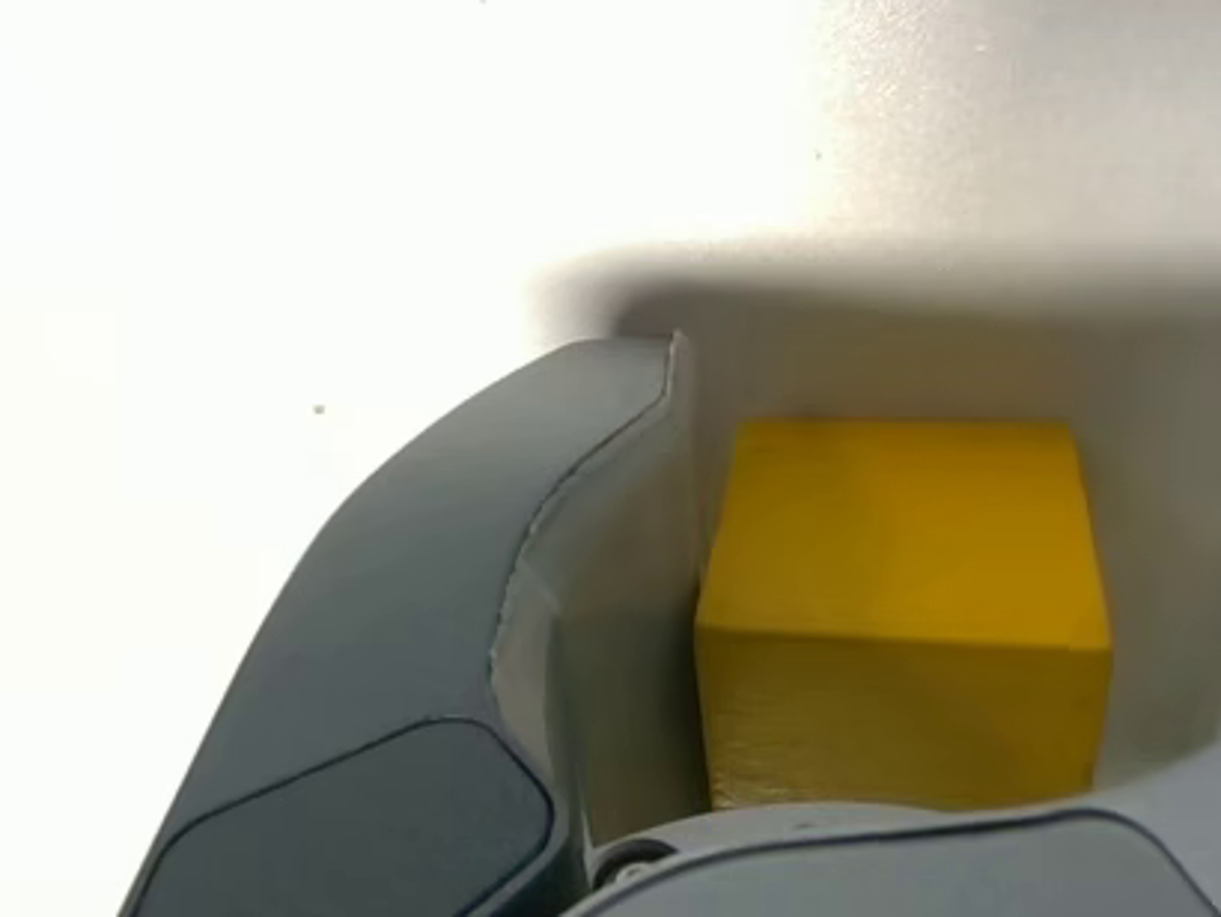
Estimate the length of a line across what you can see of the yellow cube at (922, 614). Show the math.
Physical size ~ 4.0 cm
Edge pixels: (698, 614), (1109, 614)
Size in the image = 1109 - 698 = 411 px
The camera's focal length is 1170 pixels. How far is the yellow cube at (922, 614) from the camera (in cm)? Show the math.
Depth = focal length * physical size / size in the image = 1170 * 4.0 / 411 = 11.4 cm
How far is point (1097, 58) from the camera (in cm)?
11.6
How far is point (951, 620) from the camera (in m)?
0.112
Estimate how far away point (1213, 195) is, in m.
0.122
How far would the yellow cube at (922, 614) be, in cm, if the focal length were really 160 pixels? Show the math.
Depth = focal length * physical size / size in the image = 160 * 4.0 / 411 = 1.6 cm
